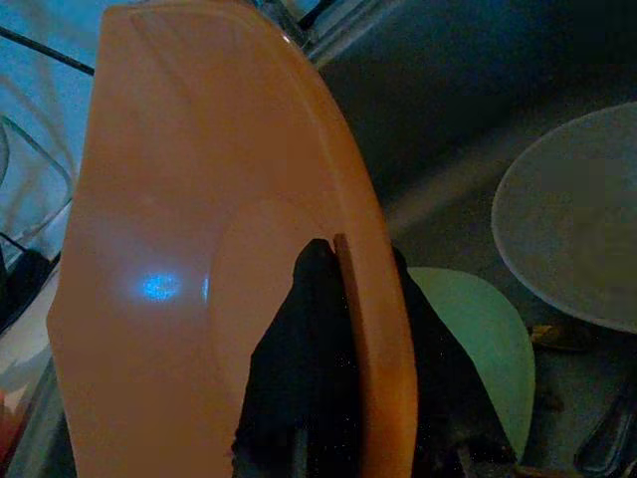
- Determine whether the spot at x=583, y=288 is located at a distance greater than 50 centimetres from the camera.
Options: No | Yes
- No
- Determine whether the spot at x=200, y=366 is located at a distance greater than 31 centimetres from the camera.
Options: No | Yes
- No
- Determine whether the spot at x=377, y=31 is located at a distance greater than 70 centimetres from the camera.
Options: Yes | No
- No
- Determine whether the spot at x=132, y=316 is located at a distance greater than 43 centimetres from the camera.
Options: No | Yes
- No
